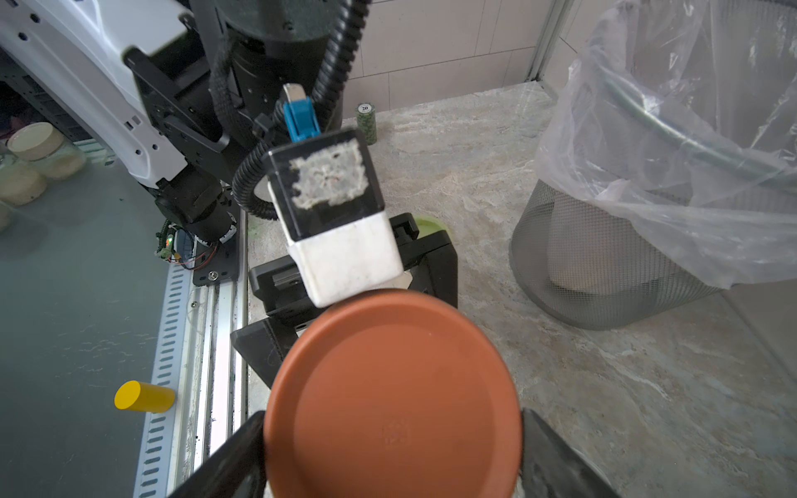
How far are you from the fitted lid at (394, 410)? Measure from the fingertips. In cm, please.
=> Roughly 1.2 centimeters.
